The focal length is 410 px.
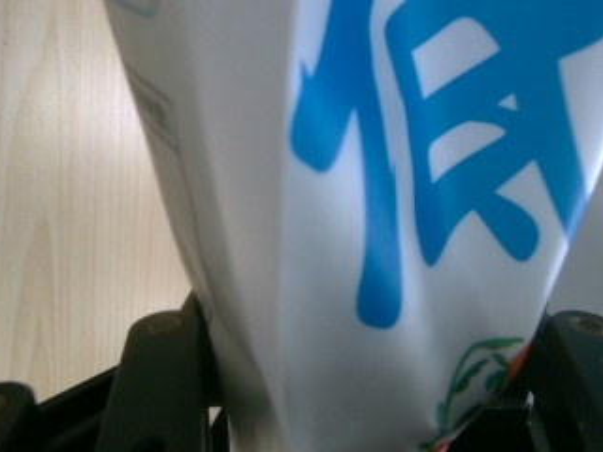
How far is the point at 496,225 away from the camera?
0.207 ft

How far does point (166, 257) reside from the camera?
1.012 feet

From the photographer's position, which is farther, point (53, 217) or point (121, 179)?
point (121, 179)

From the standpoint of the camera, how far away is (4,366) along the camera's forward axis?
6.63 inches

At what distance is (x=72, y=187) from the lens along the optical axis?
0.649ft

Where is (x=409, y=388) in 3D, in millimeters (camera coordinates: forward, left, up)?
(70, -19, -28)

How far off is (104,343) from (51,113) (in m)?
0.131

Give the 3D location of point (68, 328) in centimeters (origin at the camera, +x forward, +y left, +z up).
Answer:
(20.6, 11.6, -5.1)

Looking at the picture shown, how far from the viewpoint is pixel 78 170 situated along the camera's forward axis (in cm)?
20.0

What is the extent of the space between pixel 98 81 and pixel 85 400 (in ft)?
0.603

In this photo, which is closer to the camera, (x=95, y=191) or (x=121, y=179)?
(x=95, y=191)

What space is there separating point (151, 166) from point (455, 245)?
243 mm

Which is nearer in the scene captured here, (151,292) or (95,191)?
(95,191)

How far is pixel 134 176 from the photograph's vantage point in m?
0.253

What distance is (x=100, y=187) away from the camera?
0.721ft

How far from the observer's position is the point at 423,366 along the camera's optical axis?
6.9cm

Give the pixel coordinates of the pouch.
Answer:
(404, 189)

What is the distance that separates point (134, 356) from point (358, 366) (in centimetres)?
3.7
